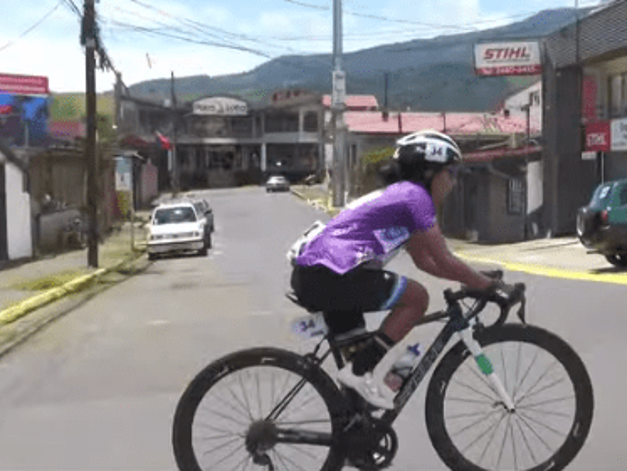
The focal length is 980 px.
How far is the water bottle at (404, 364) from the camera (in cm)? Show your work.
Edge pixels: (420, 345), (388, 387)
Actual size ≈ 25.2 cm
Size in the image = √((420 − 388)² + (387 − 345)²) = 53 px
Depth = focal length × actual size / size in the image = 980 × 25.2 / 53 = 466.0 cm
